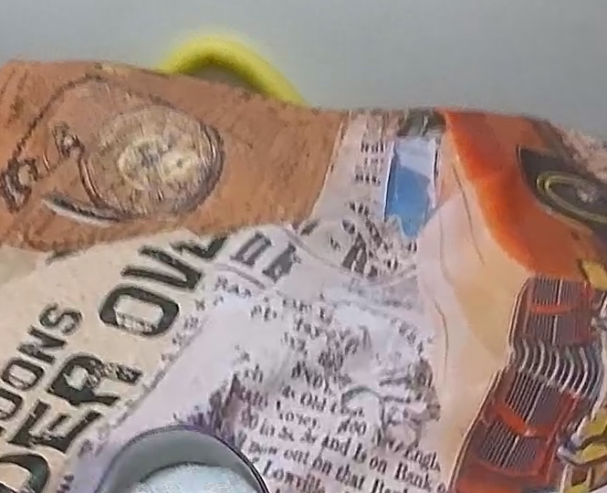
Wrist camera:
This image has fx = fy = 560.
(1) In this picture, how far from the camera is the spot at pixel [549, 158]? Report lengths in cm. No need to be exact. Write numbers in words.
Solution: fifty-six centimetres
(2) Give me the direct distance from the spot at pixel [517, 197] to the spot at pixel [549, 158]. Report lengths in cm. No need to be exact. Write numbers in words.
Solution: ten centimetres
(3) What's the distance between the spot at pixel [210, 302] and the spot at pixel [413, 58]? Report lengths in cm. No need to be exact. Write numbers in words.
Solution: one hundred twelve centimetres
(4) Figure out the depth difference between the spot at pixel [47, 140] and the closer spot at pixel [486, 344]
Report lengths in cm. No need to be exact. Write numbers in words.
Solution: twenty centimetres
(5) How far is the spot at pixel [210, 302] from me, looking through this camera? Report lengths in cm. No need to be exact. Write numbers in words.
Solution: twenty-eight centimetres
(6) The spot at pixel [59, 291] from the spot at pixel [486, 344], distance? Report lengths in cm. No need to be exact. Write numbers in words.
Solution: twenty-four centimetres
